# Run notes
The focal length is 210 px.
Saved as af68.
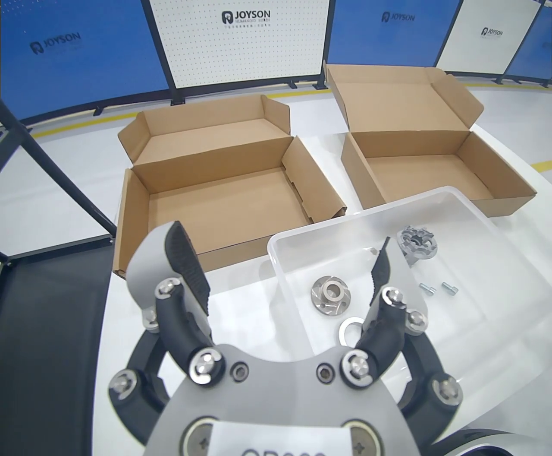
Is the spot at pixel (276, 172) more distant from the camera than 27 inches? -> no
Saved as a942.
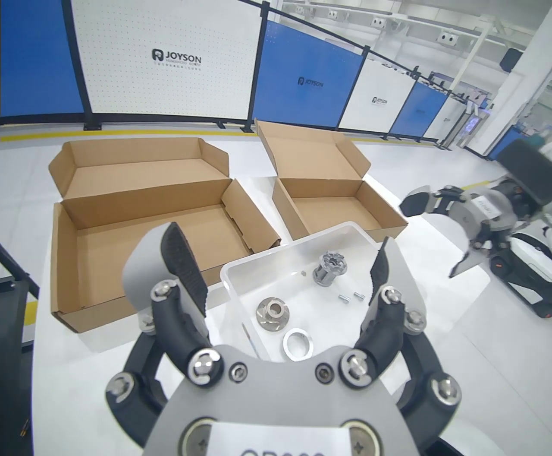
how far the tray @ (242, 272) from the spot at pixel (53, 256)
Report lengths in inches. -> around 10.3 inches
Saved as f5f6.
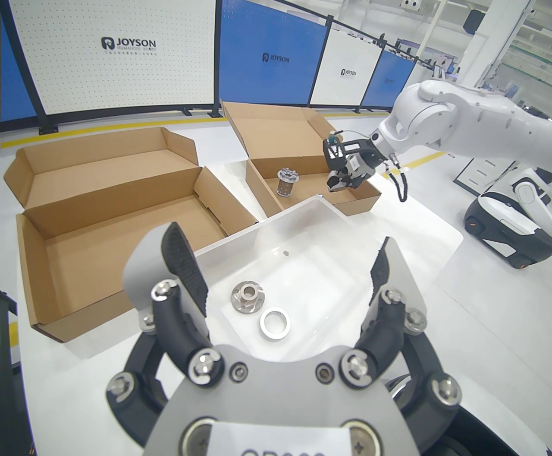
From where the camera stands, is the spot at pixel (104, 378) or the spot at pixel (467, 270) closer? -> the spot at pixel (104, 378)
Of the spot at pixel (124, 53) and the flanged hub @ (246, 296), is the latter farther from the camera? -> no
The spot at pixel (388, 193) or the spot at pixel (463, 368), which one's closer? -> the spot at pixel (388, 193)
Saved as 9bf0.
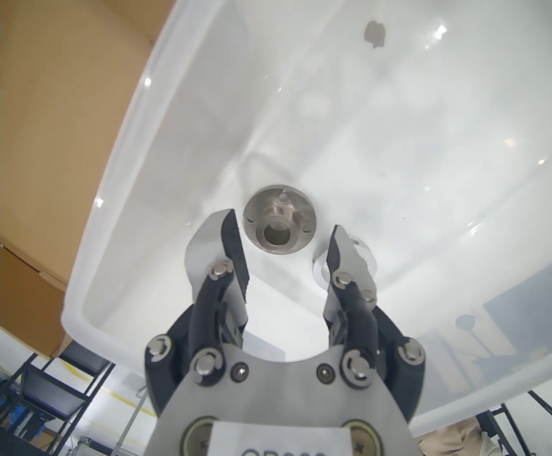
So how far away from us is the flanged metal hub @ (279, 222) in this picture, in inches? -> around 6.0 inches
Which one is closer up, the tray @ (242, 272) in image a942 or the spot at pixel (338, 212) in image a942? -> the tray @ (242, 272) in image a942
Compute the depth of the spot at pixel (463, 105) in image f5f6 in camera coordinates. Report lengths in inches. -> around 12.1 inches
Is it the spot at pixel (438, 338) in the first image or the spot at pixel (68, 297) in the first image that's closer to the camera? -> the spot at pixel (438, 338) in the first image
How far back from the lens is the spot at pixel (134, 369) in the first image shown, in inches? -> around 2.8 inches
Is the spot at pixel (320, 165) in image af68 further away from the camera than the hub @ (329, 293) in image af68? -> yes
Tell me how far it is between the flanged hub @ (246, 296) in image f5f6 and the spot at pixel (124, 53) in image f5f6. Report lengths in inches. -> around 73.8 inches
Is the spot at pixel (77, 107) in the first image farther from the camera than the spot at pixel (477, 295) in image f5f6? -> yes
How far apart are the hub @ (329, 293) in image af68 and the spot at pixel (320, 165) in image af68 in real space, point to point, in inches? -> around 11.3 inches
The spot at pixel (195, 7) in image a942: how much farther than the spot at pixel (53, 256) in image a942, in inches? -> around 38.9 inches
